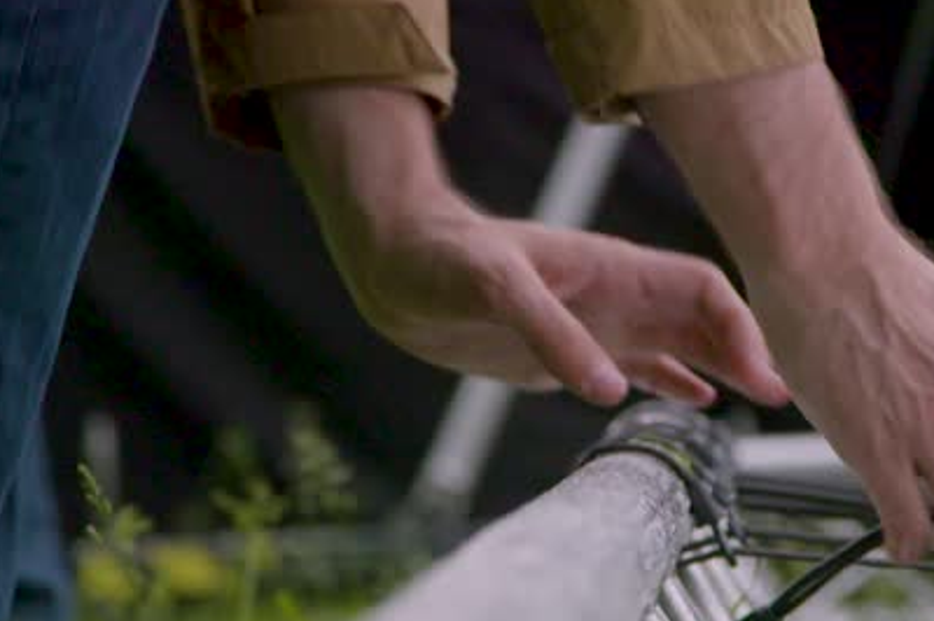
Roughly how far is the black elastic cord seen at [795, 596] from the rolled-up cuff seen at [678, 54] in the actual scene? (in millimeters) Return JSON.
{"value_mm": 283}
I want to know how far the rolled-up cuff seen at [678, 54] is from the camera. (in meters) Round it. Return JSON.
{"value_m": 1.90}
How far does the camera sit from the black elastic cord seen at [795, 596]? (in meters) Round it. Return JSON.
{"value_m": 1.96}
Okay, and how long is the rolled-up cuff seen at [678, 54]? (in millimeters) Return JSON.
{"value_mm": 129}
